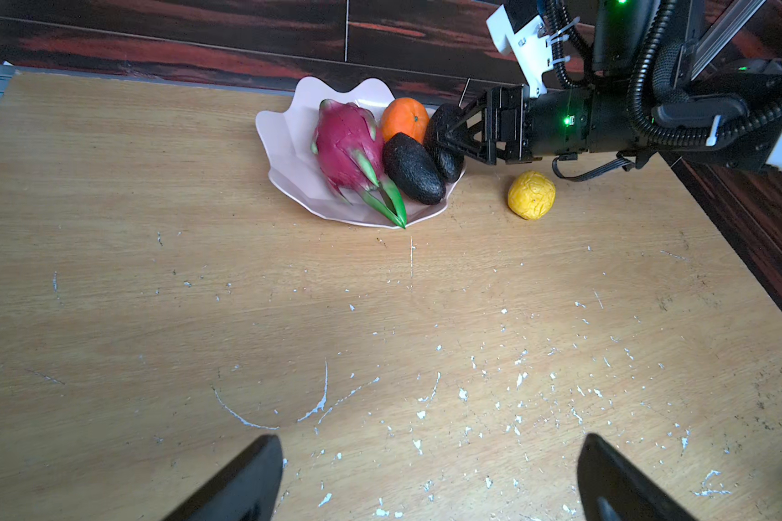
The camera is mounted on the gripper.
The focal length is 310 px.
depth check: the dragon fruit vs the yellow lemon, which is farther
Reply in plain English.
The yellow lemon sits farther back.
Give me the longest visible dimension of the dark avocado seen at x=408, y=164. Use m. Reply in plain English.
Roughly 0.085 m.
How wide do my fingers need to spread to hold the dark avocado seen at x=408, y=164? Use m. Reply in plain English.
0.048 m wide.
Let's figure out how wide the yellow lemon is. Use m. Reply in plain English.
That'd be about 0.067 m.
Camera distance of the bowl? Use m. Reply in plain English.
Looks like 0.368 m.
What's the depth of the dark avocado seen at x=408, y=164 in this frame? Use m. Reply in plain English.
I'd say 0.338 m.
